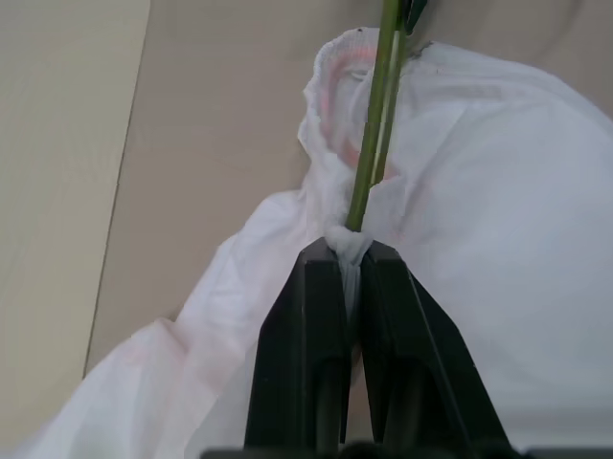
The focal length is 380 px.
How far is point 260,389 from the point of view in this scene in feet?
0.196

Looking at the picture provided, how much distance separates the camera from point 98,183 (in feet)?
0.930

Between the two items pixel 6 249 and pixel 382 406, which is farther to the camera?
pixel 6 249

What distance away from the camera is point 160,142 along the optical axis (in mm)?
284

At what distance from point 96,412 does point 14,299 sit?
0.128m

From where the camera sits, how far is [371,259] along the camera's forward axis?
0.077 m

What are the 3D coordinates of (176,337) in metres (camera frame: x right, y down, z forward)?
(-0.069, 0.057, 0.200)

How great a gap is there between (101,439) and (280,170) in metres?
0.175

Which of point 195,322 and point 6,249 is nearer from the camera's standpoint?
point 195,322

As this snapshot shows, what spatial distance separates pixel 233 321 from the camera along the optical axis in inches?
7.62

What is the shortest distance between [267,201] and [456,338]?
0.512ft

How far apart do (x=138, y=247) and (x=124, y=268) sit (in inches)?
0.63

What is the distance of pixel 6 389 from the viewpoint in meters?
0.231

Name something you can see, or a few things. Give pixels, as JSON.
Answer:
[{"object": "green wire", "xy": [374, 134]}]

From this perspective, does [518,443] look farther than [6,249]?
No

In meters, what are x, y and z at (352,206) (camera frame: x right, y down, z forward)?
(0.011, -0.006, 0.089)

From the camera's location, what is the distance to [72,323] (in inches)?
9.48

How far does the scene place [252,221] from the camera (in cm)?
20.9
